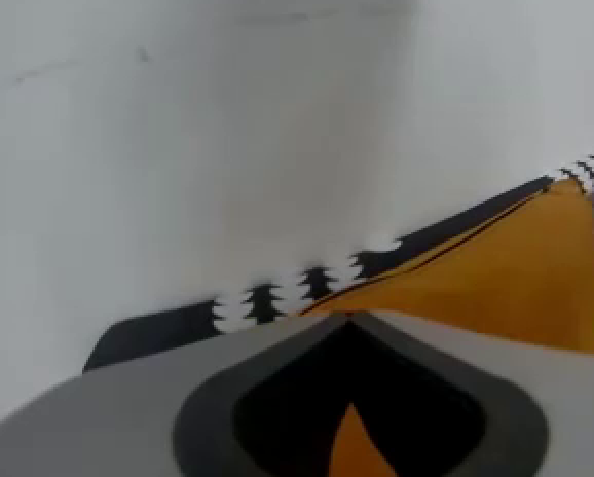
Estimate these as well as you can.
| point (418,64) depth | 28.7 centimeters |
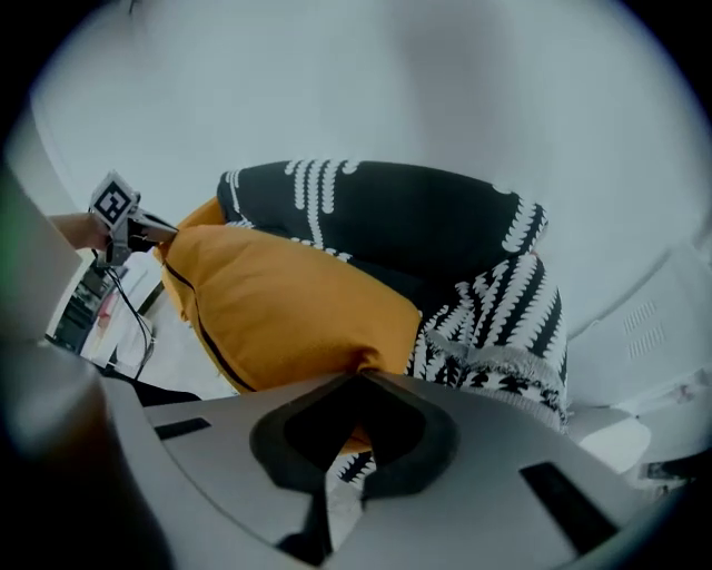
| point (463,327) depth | 35.8 centimeters |
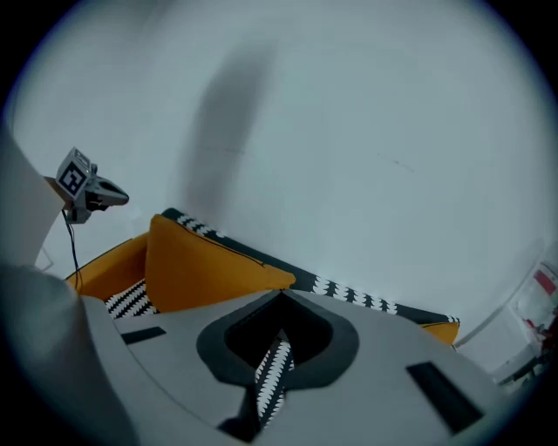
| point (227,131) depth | 29.5 centimeters |
